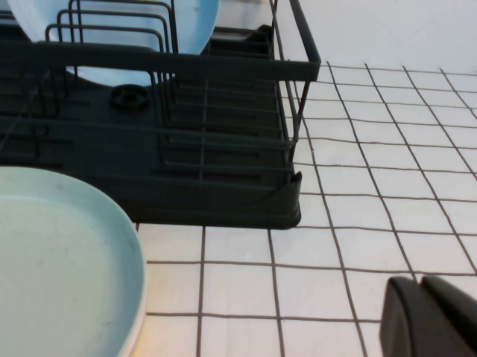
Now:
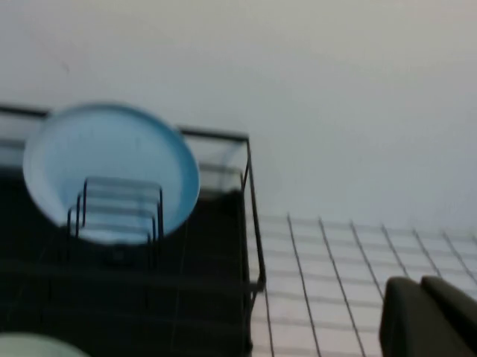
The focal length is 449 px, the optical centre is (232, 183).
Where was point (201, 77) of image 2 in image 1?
out of view
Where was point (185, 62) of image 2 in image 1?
out of view
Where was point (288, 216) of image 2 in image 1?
[327, 64]
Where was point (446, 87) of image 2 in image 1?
out of view
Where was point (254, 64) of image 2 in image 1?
out of view
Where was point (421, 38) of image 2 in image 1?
out of view
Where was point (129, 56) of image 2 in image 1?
out of view
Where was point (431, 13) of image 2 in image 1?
out of view
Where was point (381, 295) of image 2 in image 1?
[449, 138]
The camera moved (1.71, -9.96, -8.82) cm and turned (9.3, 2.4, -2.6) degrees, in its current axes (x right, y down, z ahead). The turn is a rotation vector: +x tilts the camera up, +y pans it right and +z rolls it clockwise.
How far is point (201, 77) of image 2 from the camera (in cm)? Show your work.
Match in image 1: out of view, so can't triangulate
Depth by eye ≈ 56.9 cm
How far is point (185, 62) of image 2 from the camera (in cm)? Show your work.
Match in image 1: out of view, so can't triangulate
Depth by eye ≈ 55.8 cm
